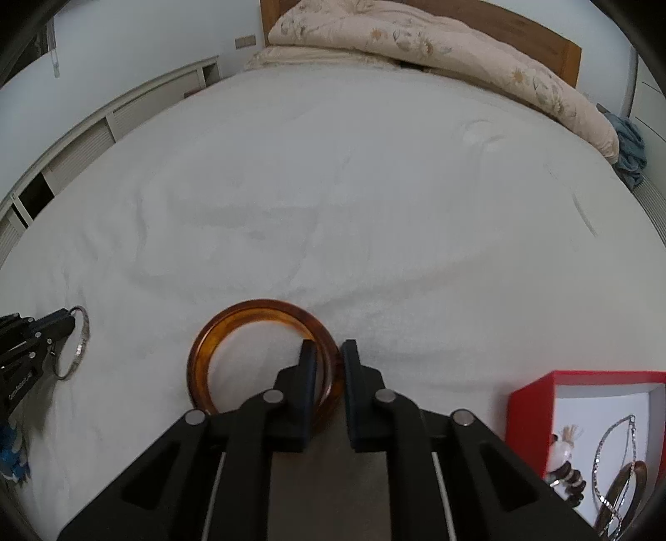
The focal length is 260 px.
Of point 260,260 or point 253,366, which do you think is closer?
point 253,366

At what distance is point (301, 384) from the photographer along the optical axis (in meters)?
0.088

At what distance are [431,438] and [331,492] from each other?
0.059 m

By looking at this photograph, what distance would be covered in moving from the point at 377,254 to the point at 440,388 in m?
0.090

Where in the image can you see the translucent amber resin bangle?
[258, 308]

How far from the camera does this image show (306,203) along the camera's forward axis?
0.639 ft

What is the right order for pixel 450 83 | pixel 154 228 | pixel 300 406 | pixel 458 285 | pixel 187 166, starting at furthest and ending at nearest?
pixel 450 83, pixel 187 166, pixel 154 228, pixel 458 285, pixel 300 406

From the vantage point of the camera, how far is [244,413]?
6.8cm

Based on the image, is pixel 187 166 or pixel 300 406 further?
pixel 187 166

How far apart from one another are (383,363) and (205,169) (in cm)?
26.7

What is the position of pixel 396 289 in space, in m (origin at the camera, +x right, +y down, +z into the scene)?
(0.039, 0.006, 0.146)

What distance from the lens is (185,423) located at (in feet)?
0.201

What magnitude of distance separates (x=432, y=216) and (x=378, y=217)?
4.4 cm

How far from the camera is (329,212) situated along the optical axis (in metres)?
0.188

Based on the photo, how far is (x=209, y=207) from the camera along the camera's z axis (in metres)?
0.201

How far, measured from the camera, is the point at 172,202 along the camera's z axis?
21.3 cm

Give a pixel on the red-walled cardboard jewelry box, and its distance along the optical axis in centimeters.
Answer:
(529, 399), 8.2 centimeters

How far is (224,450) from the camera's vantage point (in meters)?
0.064

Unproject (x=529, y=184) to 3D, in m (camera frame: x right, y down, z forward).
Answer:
(0.242, -0.115, 0.223)
